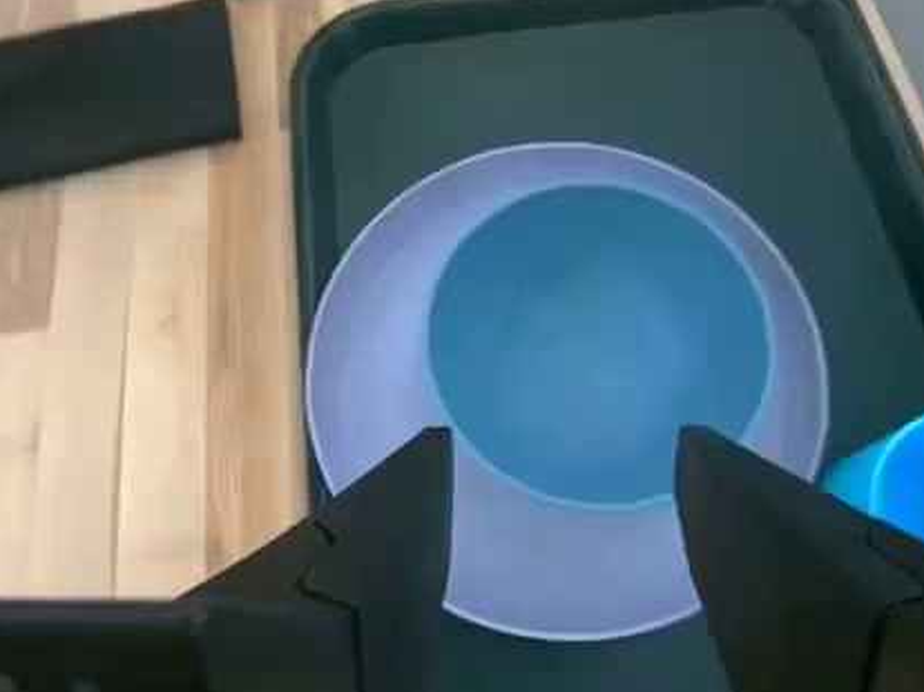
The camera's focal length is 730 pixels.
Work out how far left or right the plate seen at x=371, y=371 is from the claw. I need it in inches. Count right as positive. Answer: -3.0
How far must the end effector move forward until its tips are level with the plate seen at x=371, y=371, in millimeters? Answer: 246
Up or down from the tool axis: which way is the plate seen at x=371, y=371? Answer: down
